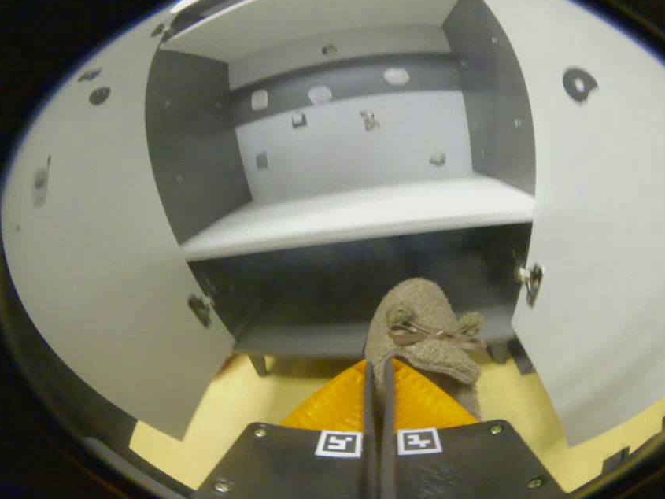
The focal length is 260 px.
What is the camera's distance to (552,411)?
0.199m

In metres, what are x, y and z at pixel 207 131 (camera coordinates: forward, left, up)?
(0.415, 0.261, 0.264)

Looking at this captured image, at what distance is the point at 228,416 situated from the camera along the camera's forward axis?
0.361 m

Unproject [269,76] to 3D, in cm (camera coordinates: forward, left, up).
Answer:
(43.4, 16.2, 43.5)

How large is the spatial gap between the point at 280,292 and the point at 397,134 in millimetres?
443

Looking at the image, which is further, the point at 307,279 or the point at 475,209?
the point at 307,279

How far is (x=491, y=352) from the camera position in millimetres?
357

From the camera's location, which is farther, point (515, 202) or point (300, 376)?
point (300, 376)

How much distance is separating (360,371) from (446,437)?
0.241 feet

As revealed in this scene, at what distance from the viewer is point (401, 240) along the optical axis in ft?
1.876

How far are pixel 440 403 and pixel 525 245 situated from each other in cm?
27.0

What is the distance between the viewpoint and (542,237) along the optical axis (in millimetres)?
202

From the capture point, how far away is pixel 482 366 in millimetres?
344

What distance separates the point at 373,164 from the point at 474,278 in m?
0.333

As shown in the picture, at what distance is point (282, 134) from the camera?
1.654 feet

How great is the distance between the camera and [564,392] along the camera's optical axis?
133 millimetres

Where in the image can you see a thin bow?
(425,336)

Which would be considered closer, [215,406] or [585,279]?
[585,279]
